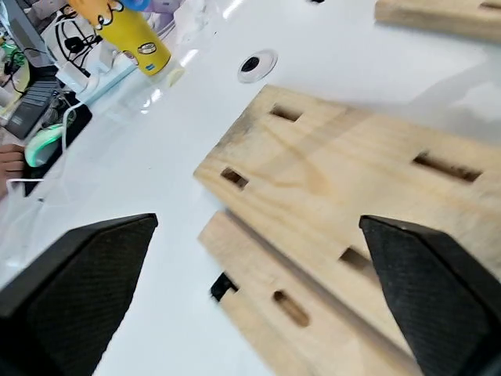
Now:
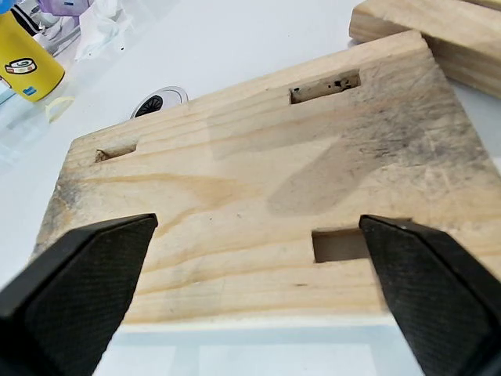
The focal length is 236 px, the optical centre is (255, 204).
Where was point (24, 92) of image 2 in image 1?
[146, 67]
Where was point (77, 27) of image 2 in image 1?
[172, 22]
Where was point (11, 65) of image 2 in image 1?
[141, 47]
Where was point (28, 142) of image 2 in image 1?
[155, 101]
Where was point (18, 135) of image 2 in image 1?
[144, 98]
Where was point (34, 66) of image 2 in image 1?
[154, 48]
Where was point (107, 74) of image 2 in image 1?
[208, 50]
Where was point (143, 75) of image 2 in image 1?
[238, 47]
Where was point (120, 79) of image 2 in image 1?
[220, 52]
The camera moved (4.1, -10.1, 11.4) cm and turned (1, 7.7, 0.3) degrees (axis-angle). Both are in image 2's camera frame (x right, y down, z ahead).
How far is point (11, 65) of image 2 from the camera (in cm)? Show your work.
In image 1: (141, 47)
Lens distortion: too large to triangulate
Depth by eye ≈ 28.7 cm
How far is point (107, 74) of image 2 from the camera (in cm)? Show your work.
In image 1: (208, 50)
Lens distortion: small
Corrected for the turn = (208, 50) rotated by (-1, -7.7, -0.3) degrees = (174, 51)
Disparity in x = 174 - 107 = 67 px
Pixels from centre = 174 - 255 = -81 px
Depth = (focal length × move right - pixels from centre × move ahead) / disparity = (236 × 4.1 - (-81) × 11.4) / 67 = (967.6 - (-923.4)) / 67 = 1891 / 67 = 28.2 cm
